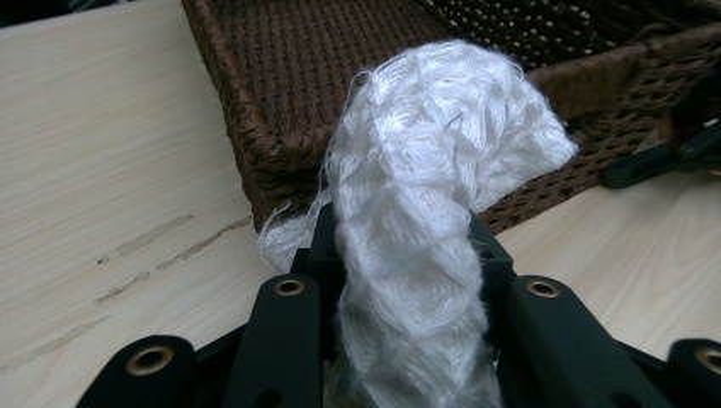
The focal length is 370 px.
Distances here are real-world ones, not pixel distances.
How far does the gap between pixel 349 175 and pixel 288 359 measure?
41mm

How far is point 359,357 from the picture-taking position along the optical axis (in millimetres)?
70

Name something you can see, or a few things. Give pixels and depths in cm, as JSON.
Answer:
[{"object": "brown woven basket", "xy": [247, 109], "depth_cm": 12.5}, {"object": "white knitted cloth", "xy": [425, 153], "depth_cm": 7.5}]

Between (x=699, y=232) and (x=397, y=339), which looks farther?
(x=699, y=232)

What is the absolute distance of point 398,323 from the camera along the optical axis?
2.56 inches

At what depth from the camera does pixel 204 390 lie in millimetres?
63

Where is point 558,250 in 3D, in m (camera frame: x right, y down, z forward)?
(0.129, 0.030, 0.239)

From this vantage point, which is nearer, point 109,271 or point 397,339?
point 397,339

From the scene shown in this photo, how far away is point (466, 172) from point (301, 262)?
4.3 centimetres

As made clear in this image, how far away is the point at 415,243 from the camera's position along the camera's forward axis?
0.068 metres

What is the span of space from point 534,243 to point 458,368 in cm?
20.1

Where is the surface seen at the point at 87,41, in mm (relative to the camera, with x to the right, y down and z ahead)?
(-256, -153, 343)

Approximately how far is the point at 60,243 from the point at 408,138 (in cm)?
23.4

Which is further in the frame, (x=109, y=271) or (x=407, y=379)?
(x=109, y=271)

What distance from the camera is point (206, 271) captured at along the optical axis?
8.29 inches

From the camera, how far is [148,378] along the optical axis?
53mm

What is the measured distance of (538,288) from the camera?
2.87 inches

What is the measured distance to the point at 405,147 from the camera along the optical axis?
0.076 m
